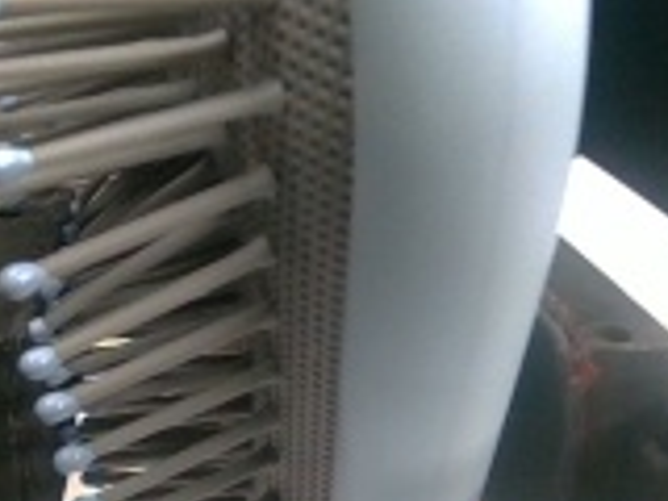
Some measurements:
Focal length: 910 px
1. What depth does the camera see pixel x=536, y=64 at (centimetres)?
6.5 cm
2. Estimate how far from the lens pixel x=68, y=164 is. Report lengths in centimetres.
7.3 cm
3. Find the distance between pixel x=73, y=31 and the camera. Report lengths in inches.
3.0 in
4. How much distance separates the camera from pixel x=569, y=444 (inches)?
3.4 in
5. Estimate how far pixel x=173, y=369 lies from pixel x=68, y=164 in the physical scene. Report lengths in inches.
0.9 in
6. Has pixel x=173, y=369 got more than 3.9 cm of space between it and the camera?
Yes
